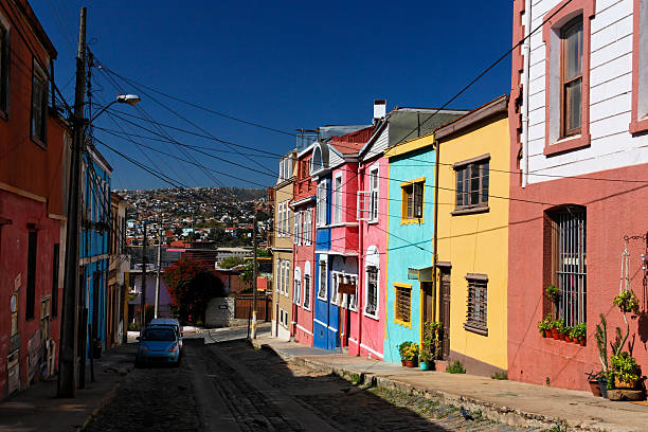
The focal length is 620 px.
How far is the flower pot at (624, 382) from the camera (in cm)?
882.8
